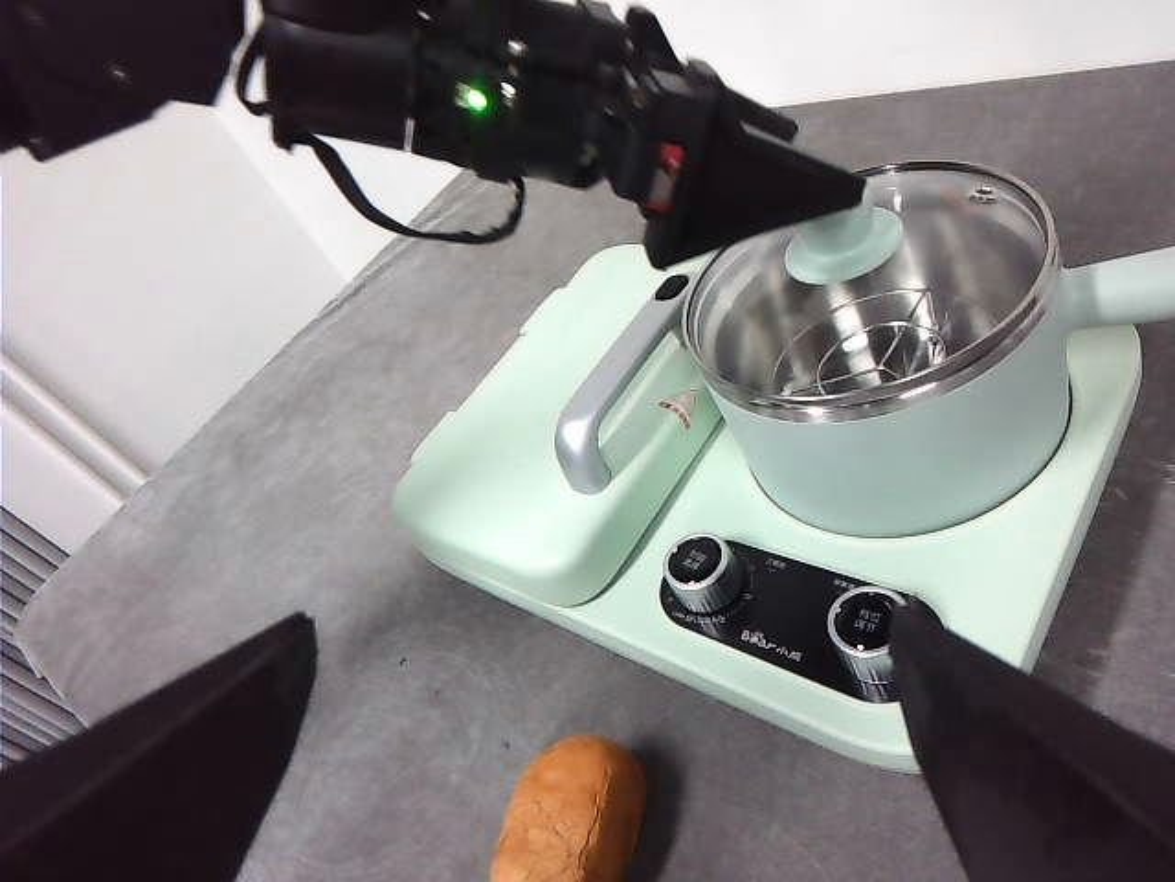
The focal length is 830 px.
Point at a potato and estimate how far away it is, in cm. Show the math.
Pixel: (577, 803)
Edges: (510, 799), (638, 833)
Size in pixels = sqrt((638 - 510)^2 + (833 - 799)^2) = 132 px
Actual size: about 6.1 cm
Depth = focal length * actual size / size in pixels = 830 * 6.1 / 132 = 38.4 cm
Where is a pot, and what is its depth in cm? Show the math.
Pixel: (928, 311)
Edges: (866, 185), (1028, 480)
Size in pixels = sqrt((1028 - 866)^2 + (480 - 185)^2) = 337 px
Actual size: about 14.4 cm
Depth = focal length * actual size / size in pixels = 830 * 14.4 / 337 = 35.5 cm
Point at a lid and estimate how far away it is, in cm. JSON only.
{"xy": [830, 316], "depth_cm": 37.3}
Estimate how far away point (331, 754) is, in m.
0.508
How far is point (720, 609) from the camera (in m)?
0.386
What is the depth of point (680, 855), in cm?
37.7
